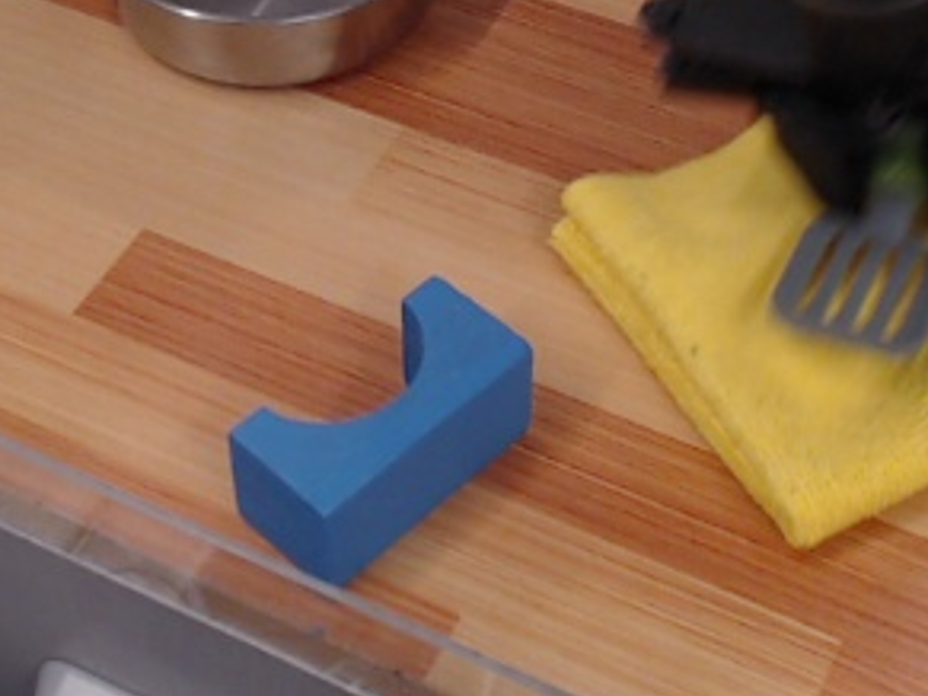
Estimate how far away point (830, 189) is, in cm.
43.4
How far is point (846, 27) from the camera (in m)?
0.37
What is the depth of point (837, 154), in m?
0.42
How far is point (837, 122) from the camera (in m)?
0.41
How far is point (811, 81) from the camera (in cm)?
40.7
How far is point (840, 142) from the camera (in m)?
0.42
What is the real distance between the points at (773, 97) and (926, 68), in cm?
4.0
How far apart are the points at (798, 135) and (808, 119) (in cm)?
0.6
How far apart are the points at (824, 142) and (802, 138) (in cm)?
0.5
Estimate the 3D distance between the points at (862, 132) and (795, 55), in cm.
5.8
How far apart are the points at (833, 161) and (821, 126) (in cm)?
1.5
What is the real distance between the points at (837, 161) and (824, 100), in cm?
1.7
